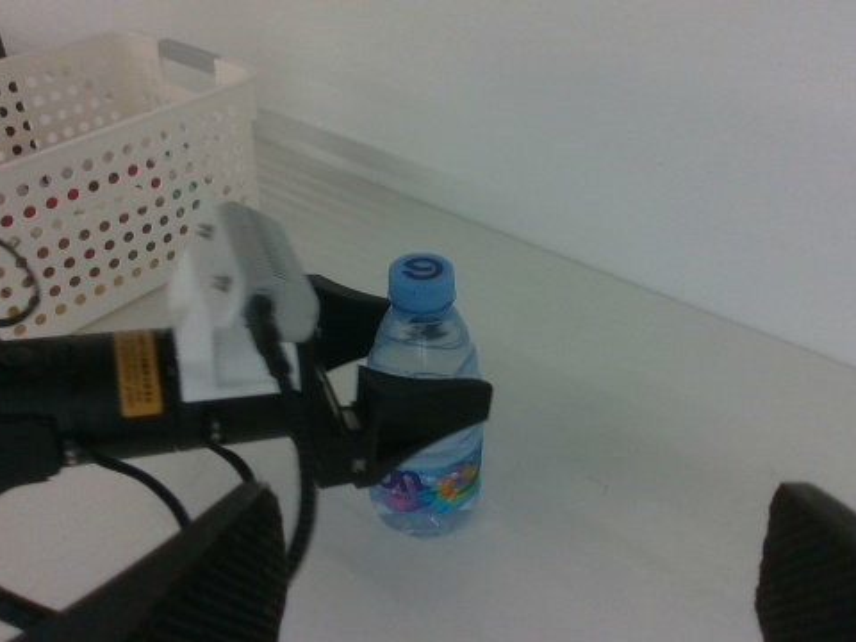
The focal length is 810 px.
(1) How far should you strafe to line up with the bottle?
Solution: 3.9 centimetres left
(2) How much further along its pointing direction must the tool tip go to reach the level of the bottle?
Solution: 26.0 centimetres
